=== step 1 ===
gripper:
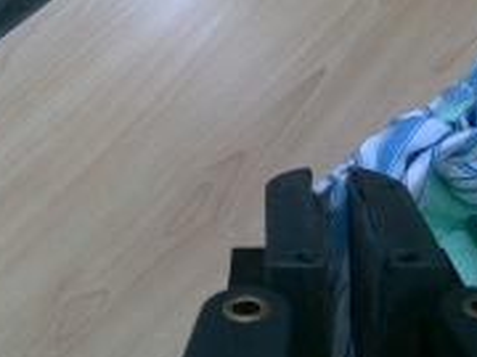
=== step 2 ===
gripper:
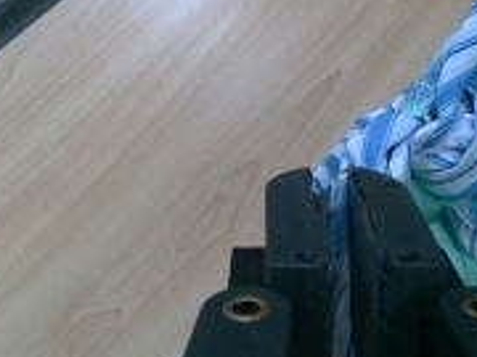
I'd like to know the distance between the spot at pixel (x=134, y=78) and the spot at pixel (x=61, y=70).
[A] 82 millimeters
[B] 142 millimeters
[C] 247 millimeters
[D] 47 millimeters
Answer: D
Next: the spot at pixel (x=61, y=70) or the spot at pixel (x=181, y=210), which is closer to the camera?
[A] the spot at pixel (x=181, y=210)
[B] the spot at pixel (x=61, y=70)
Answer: A
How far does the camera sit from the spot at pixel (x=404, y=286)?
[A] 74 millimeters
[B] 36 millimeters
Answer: A
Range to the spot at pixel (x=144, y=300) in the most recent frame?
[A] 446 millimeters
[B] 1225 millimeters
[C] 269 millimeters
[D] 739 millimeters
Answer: C
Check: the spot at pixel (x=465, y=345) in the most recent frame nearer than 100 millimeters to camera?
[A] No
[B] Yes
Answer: B
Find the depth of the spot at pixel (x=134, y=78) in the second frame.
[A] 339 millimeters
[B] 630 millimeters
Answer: A
